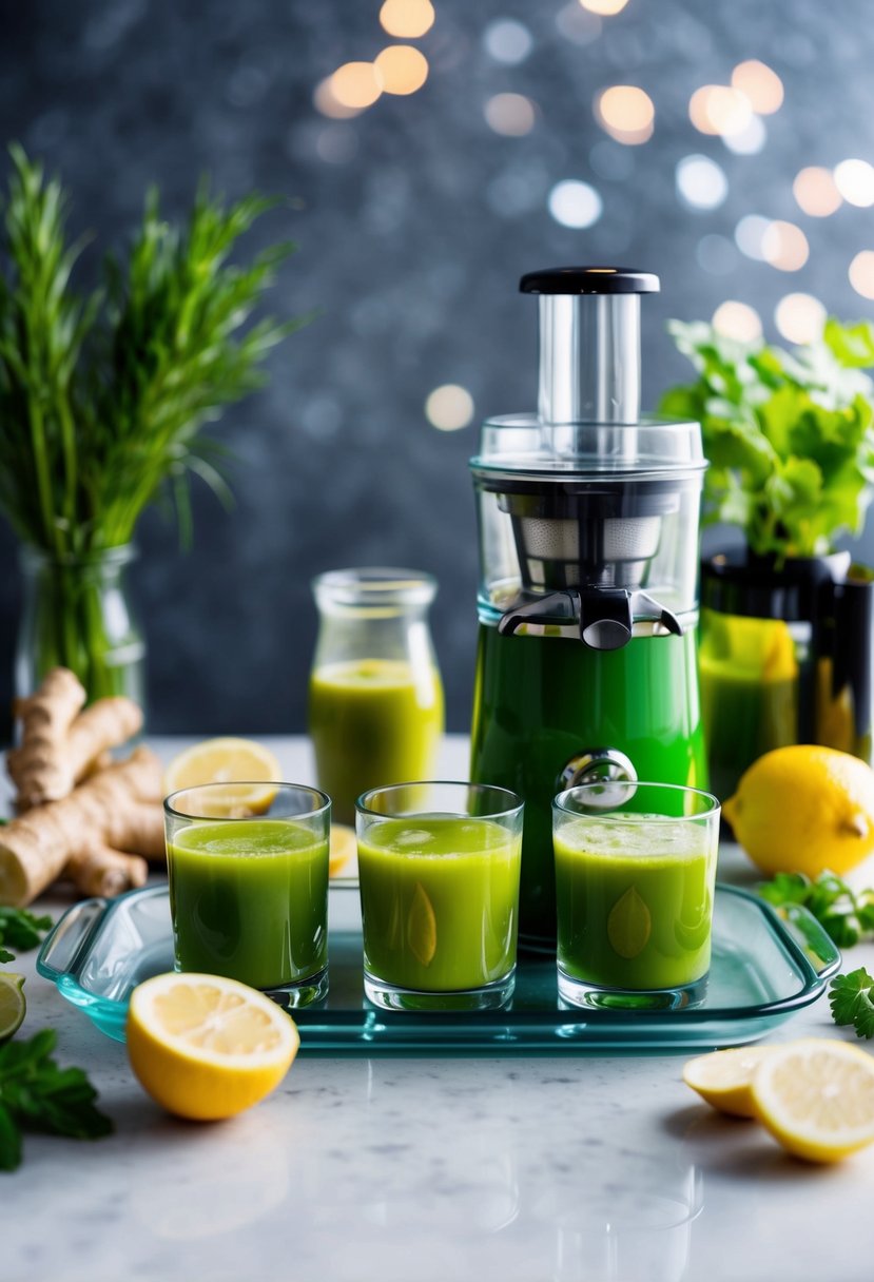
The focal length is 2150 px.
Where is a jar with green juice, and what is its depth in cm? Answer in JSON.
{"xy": [373, 682], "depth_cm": 114.6}
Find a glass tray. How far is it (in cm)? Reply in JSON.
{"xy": [530, 1025], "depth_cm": 84.7}
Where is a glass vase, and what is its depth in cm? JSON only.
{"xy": [79, 623], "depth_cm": 127.8}
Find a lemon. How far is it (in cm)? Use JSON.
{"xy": [207, 1044], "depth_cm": 79.4}
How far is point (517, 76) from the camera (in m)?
1.509
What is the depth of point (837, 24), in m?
1.536
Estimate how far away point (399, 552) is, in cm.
159.8
